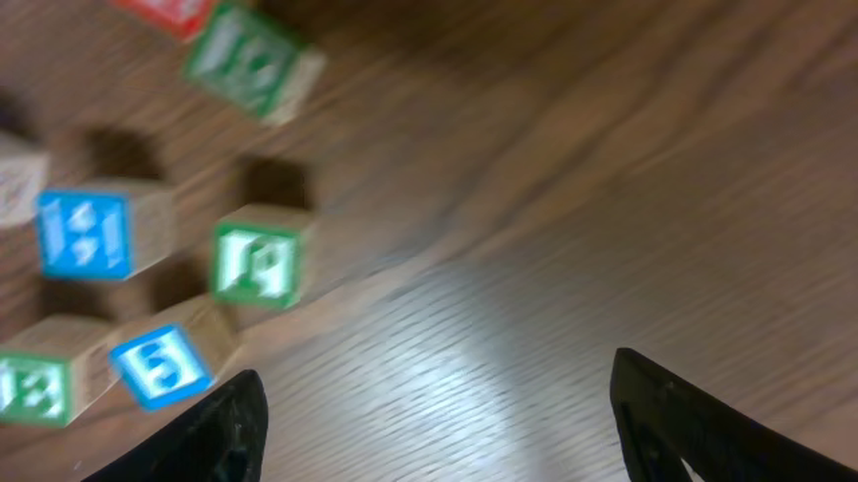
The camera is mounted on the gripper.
In order to align with the blue-topped block located at <158, 363>, should the arm translate left or right? left
How far to go forward till I'm level with the blue-topped block located at <158, 363>? In centimeters, please. 5.8
